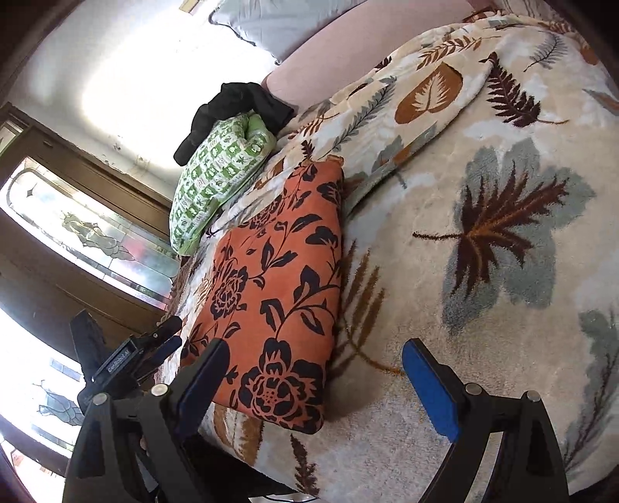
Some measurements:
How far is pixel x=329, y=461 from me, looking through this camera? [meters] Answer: 0.140
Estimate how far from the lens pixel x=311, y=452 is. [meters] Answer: 0.155
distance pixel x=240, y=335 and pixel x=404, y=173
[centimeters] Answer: 23.1
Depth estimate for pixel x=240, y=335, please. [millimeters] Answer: 209
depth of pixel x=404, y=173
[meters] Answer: 0.222
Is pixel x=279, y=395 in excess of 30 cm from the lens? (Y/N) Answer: N.
